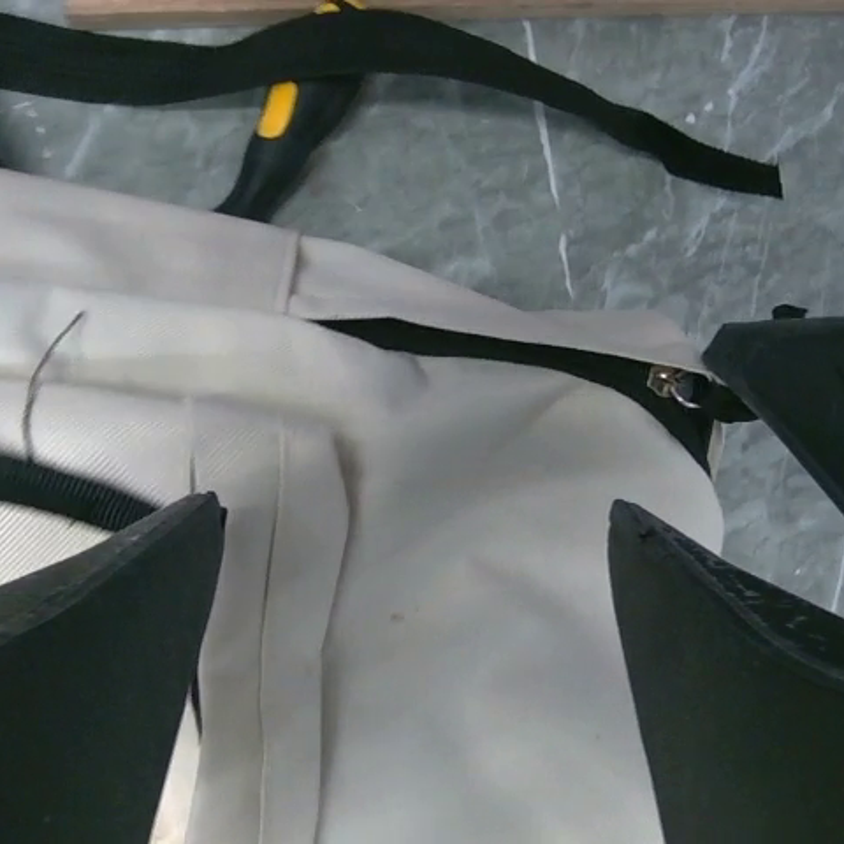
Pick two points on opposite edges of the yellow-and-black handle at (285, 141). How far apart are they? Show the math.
Physical size ≈ 2.3 cm
Edges: (259, 123), (309, 158)
Apparent size = √((309 − 259)² + (158 − 123)²) = 61 px
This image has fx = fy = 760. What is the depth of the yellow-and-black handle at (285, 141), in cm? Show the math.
Distance from the camera = focal length × physical size / apparent size = 760 × 2.3 / 61 = 28.7 cm
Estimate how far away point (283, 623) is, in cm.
19.0
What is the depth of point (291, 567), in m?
0.191
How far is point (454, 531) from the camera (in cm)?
22.0
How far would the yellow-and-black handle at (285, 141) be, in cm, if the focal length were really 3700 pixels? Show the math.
Distance from the camera = focal length × physical size / apparent size = 3700 × 2.3 / 61 = 139.5 cm
